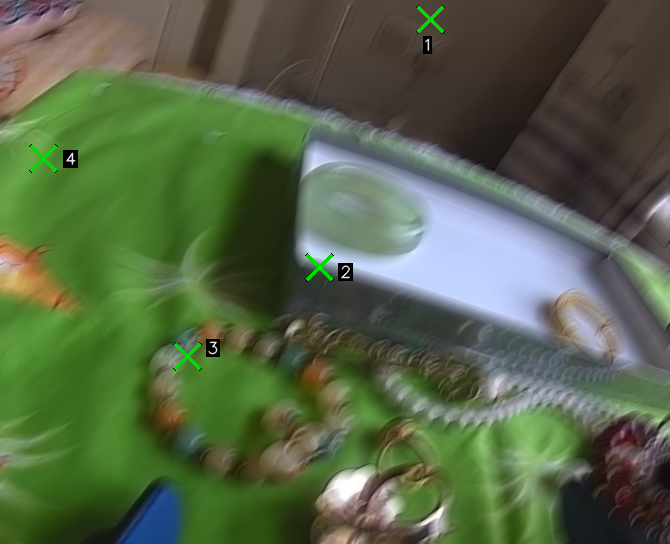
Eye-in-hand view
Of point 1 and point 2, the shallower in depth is point 2.
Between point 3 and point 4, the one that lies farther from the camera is point 4.
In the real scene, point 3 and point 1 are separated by forty-one inches, point to point.
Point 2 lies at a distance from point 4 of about eight inches.
